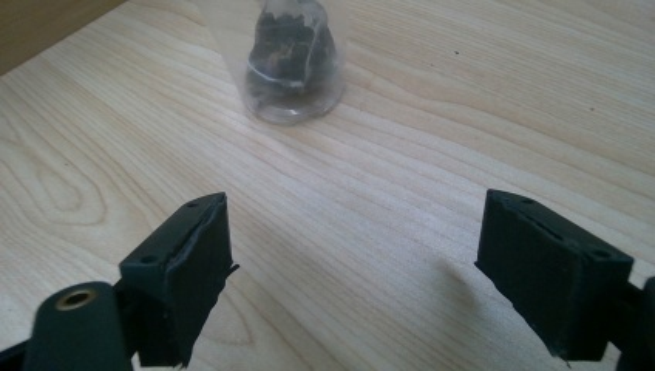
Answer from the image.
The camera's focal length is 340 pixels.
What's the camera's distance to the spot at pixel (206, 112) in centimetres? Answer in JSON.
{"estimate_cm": 15.7}
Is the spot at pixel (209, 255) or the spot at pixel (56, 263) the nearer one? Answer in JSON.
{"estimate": "spot at pixel (209, 255)"}
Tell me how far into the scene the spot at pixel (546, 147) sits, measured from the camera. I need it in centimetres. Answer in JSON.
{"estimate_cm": 13.8}
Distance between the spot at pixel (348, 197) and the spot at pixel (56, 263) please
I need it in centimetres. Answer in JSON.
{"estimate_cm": 11.1}
